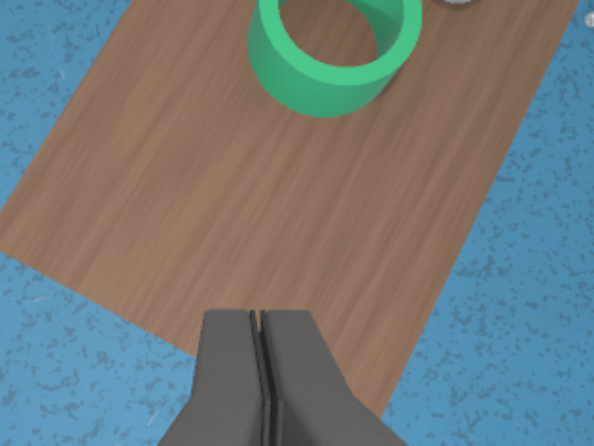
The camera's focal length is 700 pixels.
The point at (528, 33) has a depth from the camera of 20 inches.
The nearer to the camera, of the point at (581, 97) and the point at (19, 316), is the point at (19, 316).
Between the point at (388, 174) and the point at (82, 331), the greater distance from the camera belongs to the point at (388, 174).
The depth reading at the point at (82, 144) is 17 inches.
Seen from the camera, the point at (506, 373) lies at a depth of 18 inches.
